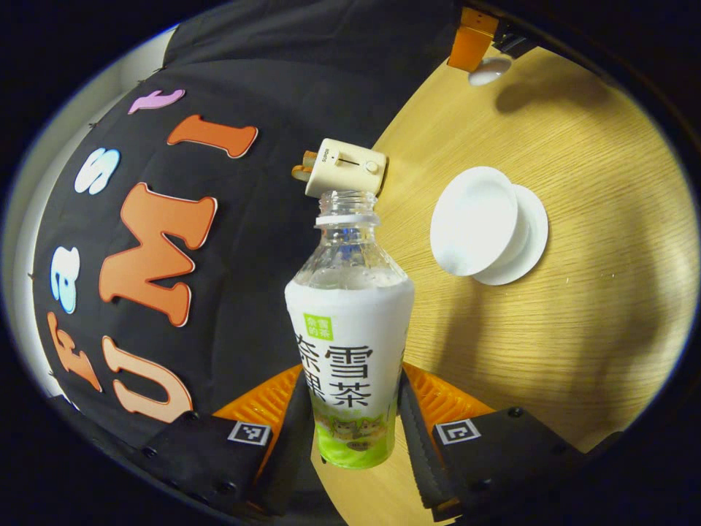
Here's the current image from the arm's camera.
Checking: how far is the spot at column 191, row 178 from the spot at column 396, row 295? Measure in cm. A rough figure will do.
around 76 cm
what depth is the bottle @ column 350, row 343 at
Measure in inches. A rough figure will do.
around 3 in
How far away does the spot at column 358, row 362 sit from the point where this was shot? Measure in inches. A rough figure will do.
around 4 in
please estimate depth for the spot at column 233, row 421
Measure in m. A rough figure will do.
around 0.07 m
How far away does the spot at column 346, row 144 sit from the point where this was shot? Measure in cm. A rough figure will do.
around 51 cm
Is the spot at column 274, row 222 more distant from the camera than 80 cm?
no
